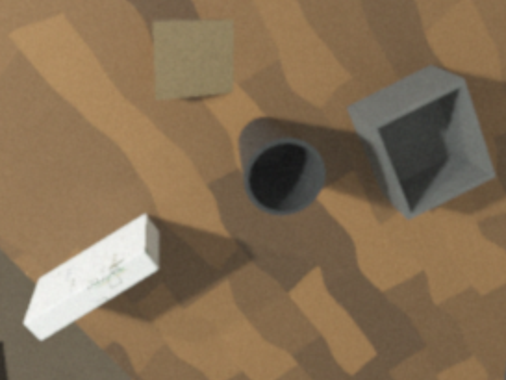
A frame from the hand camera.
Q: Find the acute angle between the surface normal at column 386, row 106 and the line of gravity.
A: 89°
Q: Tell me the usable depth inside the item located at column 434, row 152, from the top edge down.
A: 4.0 cm
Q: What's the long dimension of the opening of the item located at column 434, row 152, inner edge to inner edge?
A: 6.3 cm
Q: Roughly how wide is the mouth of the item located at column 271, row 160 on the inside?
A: 4.0 cm
